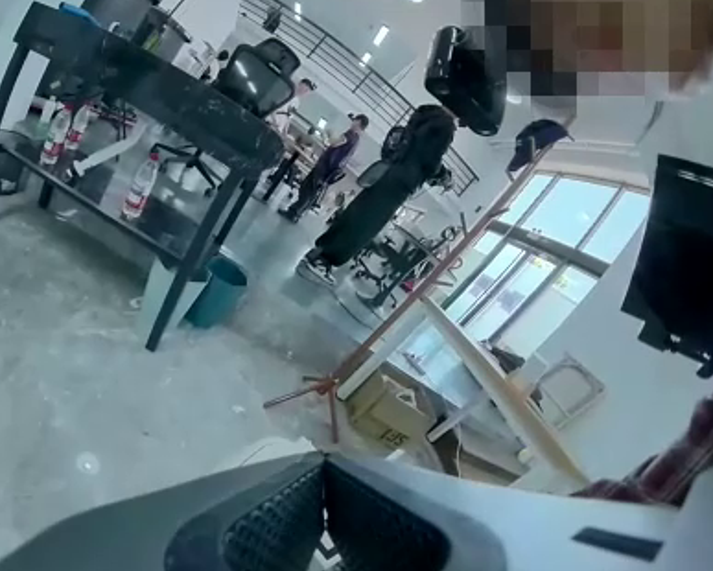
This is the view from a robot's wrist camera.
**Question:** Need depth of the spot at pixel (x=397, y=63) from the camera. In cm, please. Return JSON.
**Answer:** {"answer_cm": 571.9}

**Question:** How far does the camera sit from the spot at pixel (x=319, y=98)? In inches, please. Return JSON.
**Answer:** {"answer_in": 234.9}

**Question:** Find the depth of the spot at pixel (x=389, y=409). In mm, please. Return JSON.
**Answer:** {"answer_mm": 1422}

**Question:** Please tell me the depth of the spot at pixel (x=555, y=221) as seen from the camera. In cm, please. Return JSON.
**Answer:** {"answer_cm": 525.6}

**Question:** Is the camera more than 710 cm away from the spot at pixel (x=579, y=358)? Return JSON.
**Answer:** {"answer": false}

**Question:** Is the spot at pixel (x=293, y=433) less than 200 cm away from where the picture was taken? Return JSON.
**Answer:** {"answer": true}

